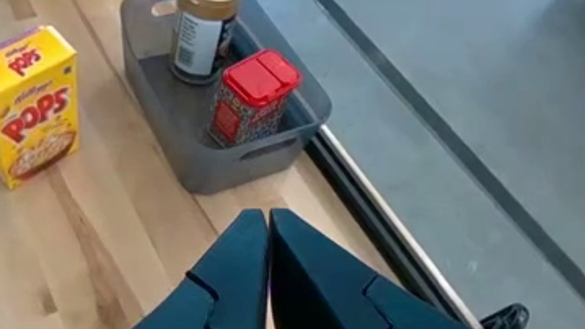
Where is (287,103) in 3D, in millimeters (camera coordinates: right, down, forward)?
(-6, -57, 494)

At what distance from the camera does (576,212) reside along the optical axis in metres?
1.890

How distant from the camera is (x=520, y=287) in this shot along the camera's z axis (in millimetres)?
1644

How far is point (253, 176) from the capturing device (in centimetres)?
49.5

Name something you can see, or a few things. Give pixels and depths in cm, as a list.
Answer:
- jar (204,20): 47.6 cm
- red packet (256,96): 45.2 cm

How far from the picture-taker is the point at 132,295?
409 millimetres

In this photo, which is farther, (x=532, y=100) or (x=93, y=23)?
(x=532, y=100)

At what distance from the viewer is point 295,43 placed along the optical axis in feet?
6.532

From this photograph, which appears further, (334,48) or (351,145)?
(334,48)

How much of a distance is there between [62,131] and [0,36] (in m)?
0.176

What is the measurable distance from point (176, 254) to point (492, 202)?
155.5 cm

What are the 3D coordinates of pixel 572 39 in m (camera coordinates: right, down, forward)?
(1.252, -0.565, 2.533)

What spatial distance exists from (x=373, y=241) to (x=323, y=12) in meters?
1.781

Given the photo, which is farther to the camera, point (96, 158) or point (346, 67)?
point (346, 67)

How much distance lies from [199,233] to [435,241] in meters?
1.298

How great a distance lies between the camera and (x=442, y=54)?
7.224 ft

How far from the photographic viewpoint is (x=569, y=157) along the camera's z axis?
2.051 m

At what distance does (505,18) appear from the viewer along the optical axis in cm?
248.8
